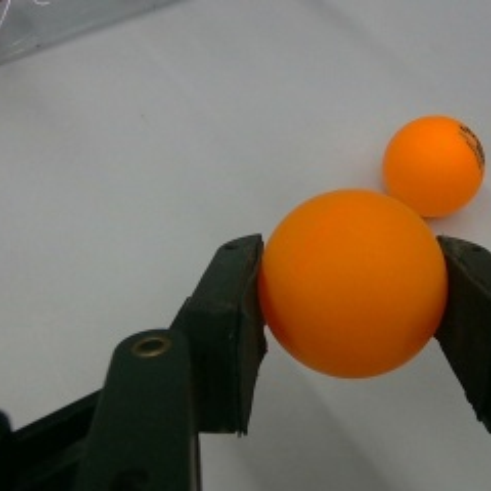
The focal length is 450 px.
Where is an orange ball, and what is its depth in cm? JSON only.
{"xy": [352, 281], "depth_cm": 6.6}
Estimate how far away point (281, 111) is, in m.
0.214
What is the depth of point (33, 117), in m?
0.200
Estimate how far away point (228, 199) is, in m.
0.187
